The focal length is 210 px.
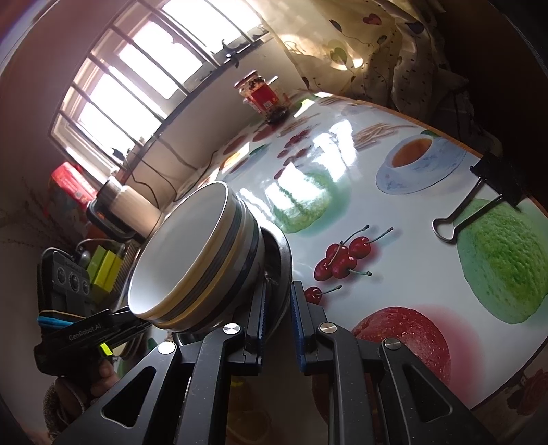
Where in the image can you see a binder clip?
(480, 202)

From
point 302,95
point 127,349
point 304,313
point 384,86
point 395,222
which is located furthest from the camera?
point 302,95

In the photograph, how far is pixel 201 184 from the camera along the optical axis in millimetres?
531

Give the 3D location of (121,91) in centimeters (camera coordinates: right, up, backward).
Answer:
(-57.7, 53.7, -50.5)

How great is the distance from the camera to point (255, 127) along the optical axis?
547 mm

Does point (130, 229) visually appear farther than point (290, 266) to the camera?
Yes

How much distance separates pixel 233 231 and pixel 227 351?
0.059m

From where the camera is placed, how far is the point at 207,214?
0.153m

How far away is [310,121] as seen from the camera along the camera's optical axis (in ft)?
1.093

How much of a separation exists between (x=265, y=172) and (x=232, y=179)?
0.343 feet

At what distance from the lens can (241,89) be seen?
384 millimetres

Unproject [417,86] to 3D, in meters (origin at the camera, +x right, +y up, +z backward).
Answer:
(0.332, 0.339, -0.311)

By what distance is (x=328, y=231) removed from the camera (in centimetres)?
17.5

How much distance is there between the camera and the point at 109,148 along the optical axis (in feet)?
2.078

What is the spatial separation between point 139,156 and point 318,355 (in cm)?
88.9

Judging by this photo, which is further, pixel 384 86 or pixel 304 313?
pixel 384 86

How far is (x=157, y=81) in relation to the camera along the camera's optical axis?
557 mm

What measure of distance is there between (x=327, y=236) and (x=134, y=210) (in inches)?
23.51
